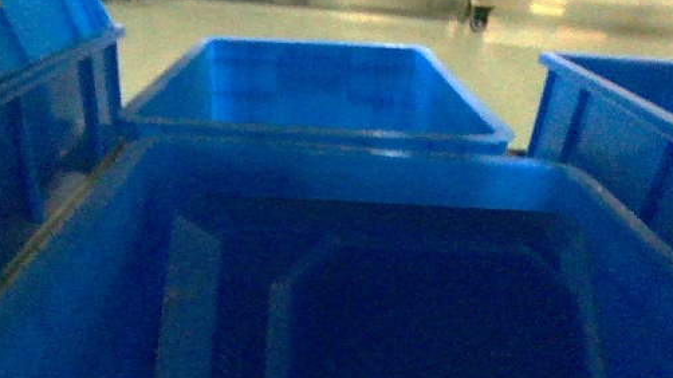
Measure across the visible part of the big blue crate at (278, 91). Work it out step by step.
True size ≈ 32.7 cm
Endpoints: (149, 86), (478, 101)
Size in the image = sqrt((478 - 149)^2 + (101 - 86)^2) = 329 px
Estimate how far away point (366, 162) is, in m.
0.407
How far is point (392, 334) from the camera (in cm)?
6.4
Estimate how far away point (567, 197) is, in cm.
38.4
